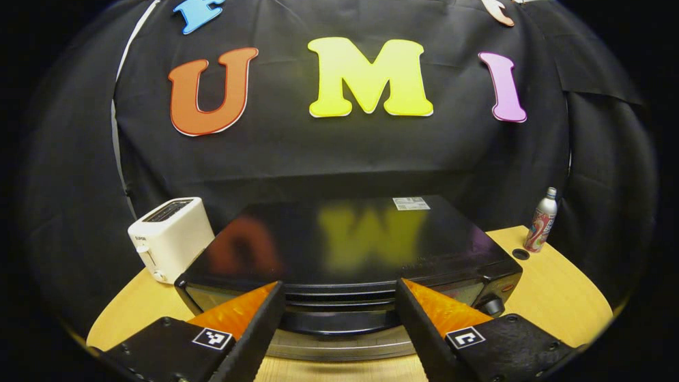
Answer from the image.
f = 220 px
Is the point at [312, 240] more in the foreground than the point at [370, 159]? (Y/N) Y.
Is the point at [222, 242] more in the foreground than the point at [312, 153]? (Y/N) Y.
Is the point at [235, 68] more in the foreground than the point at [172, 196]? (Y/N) Y.
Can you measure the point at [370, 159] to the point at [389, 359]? 46.6 cm.
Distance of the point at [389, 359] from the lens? 17.9 cm.
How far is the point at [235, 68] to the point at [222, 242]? 52.4 cm.
